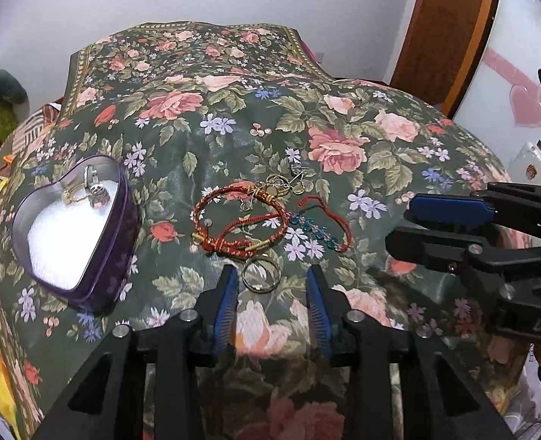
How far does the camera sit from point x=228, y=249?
Point x=228, y=249 sits about 12.8 centimeters away.
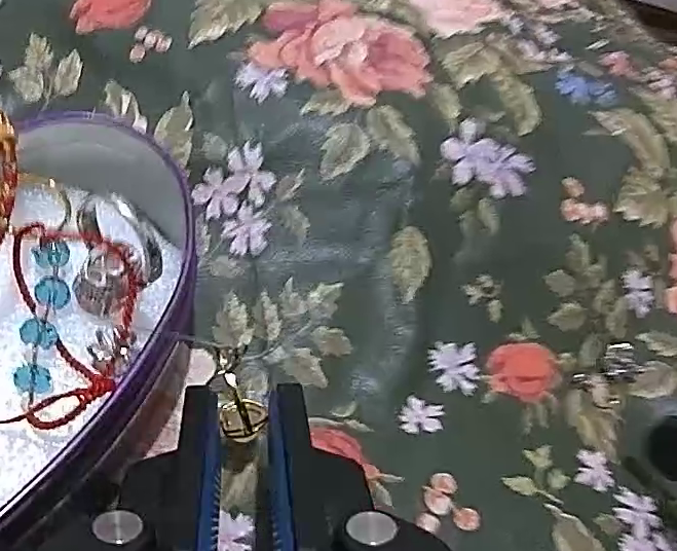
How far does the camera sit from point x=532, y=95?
Point x=532, y=95 sits about 20.7 centimeters away.
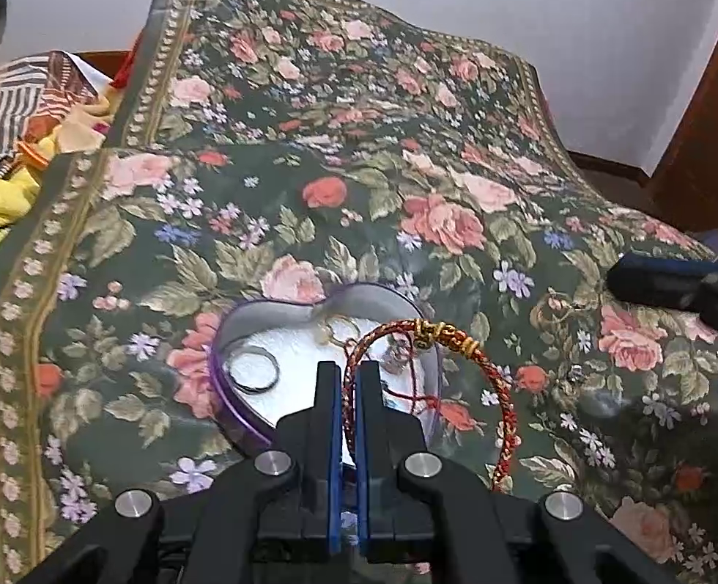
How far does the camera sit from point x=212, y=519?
Point x=212, y=519 sits about 6.5 centimeters away.
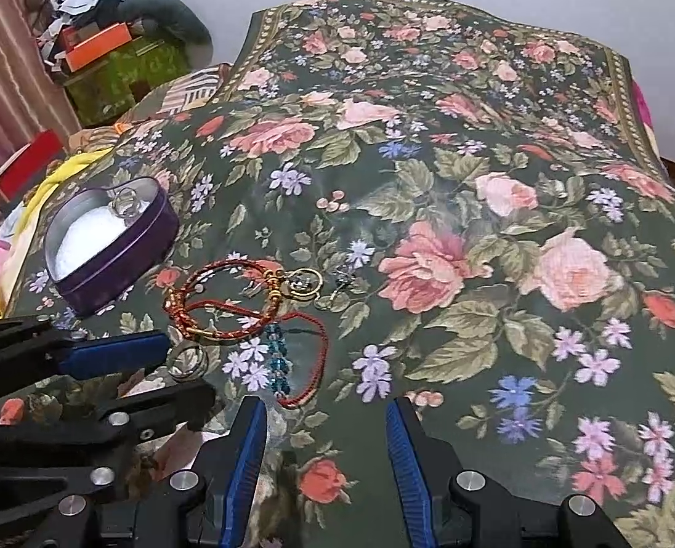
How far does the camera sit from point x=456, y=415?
Point x=456, y=415 sits about 11.6 centimeters away.
